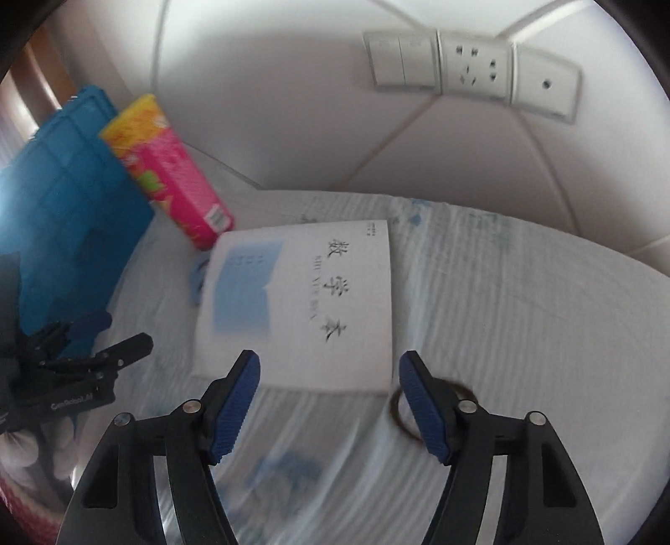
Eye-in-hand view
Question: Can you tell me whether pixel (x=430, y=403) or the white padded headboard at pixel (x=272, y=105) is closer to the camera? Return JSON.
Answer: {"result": "pixel (x=430, y=403)"}

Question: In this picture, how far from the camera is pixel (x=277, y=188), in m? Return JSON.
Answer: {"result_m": 0.478}

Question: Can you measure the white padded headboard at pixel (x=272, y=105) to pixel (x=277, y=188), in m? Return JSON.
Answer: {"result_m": 0.185}

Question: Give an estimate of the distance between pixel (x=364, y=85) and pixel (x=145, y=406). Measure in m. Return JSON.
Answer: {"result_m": 0.463}

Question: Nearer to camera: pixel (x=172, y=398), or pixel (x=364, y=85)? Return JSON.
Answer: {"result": "pixel (x=172, y=398)"}

